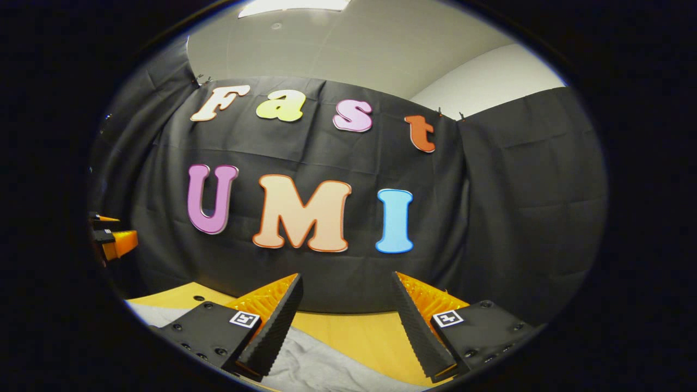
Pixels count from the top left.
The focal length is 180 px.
> Is distance camera to pixel 286,254 smaller than 30 cm? Write 1 for yes and 0 for no.
0
> Estimate how far from the lens pixel 474,281 is.
Roughly 66.1 cm.
> Which has more distance from the camera: pixel 434,225 or pixel 237,156?
The more distant is pixel 434,225.
> Give me the range from the camera to pixel 245,167.
Approximately 63.9 cm.
> need distance pixel 327,195 to pixel 245,167
It's about 38.7 cm.
> Distance from pixel 237,156 to pixel 286,254?
They're about 52.1 cm apart.
> what depth is pixel 327,195 at
71.2 cm from the camera.
> How far back from the lens is pixel 288,217?
Estimated at 65.4 cm.
